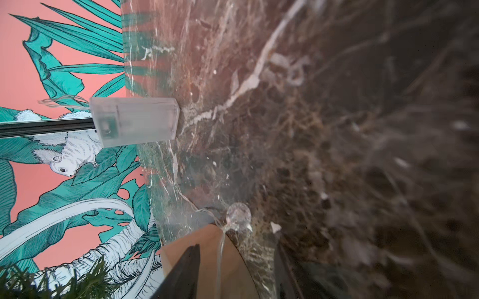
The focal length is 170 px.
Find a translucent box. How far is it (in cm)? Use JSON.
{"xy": [132, 120], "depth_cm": 17.1}
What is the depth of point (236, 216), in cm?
13.2
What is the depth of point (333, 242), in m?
0.07
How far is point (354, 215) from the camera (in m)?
0.06
